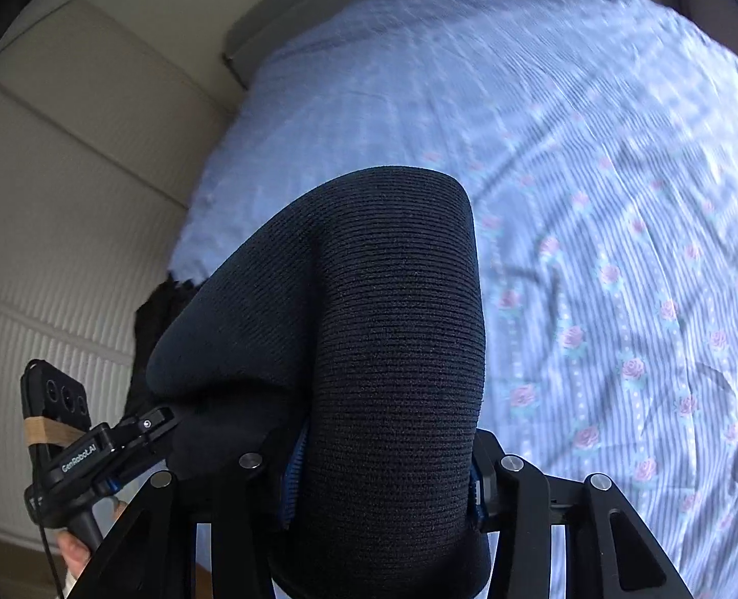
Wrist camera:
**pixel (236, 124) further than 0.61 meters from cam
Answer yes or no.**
Yes.

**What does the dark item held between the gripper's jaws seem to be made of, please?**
It seems to be made of a ribbed, knit-like fabric.

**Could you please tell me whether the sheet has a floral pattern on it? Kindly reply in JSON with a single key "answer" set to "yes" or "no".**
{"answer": "yes"}

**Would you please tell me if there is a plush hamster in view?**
No, there isn't one.

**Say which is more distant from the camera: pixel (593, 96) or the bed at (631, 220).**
Pixel (593, 96).

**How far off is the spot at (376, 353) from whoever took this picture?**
0.080 meters.

